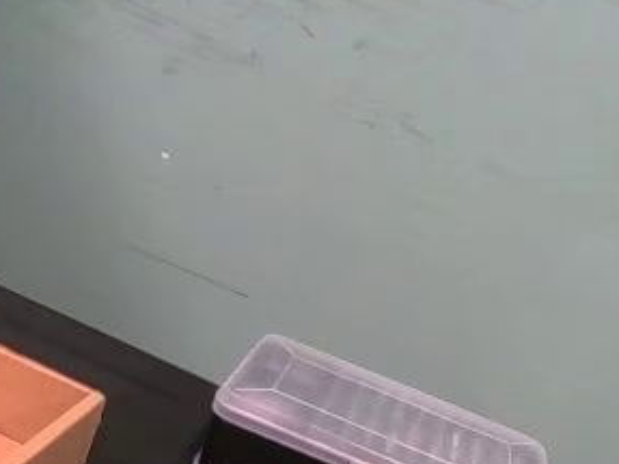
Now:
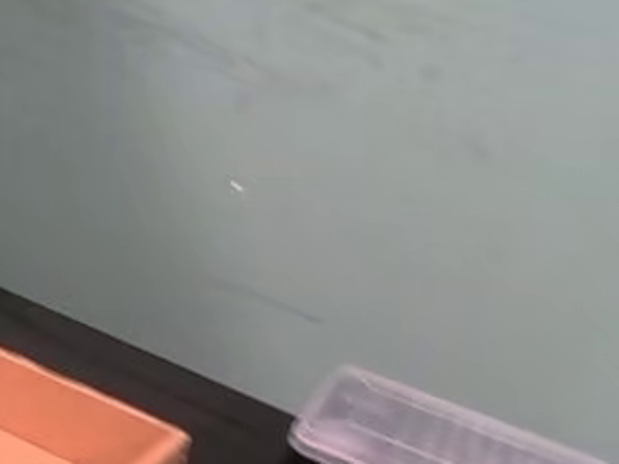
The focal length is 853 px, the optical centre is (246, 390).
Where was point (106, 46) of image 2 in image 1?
[30, 2]
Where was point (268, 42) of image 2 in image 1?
[199, 6]
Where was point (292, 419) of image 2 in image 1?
[213, 387]
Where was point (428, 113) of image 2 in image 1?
[358, 87]
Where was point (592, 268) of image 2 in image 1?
[514, 249]
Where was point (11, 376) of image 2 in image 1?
out of view
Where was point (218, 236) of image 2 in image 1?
[143, 205]
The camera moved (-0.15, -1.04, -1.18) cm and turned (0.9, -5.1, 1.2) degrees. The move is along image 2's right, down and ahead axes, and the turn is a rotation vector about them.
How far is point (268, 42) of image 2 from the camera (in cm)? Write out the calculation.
In image 1: (199, 6)
Lens distortion: small
With the camera's turn undone = (199, 6) rotated by (-0.9, 5.1, -1.2) degrees = (267, 23)
Shift in y = 23 - 42 = -19 px
Pixels from centre = 23 - 390 = -367 px
Depth = (focal length · move down - pixels from centre · move ahead) / shift = (853 · (-1.04) - (-367) · (-1.18)) / (-19) = (-887.12 - 433.06) / (-19) = -1320.18 / (-19) = 69.5 cm
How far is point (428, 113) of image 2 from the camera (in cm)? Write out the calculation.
In image 1: (358, 87)
Lens distortion: small
With the camera's turn undone = (358, 87) rotated by (-0.9, 5.1, -1.2) degrees = (429, 94)
Shift in y = 94 - 113 = -19 px
Pixels from centre = 94 - 390 = -296 px
Depth = (focal length · move down - pixels from centre · move ahead) / shift = (853 · (-1.04) - (-296) · (-1.18)) / (-19) = (-887.12 - 349.28) / (-19) = -1236.4 / (-19) = 65.1 cm
